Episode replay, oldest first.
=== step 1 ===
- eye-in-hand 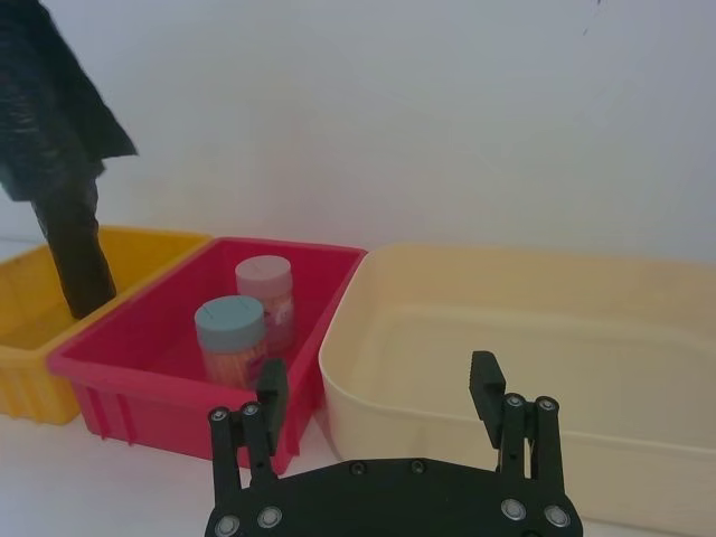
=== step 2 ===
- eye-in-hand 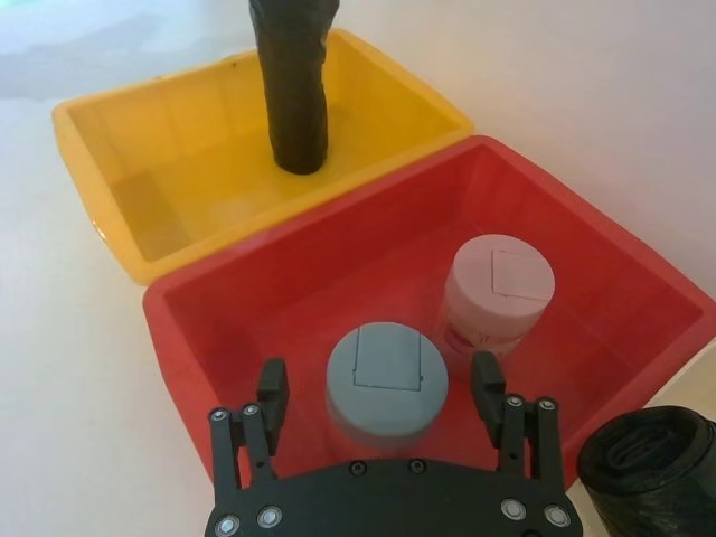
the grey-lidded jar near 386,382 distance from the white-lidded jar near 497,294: 7.1 cm
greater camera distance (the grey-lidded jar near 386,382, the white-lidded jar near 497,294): The white-lidded jar
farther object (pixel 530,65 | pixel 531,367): Pixel 530,65
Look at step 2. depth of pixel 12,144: 38.1 cm
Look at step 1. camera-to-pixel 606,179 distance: 45.4 cm
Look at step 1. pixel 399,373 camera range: 39.3 cm
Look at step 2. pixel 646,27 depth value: 26.2 cm
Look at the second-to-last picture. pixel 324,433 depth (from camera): 32.7 cm
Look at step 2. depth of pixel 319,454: 23.7 cm
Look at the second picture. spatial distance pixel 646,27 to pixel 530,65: 8.4 cm
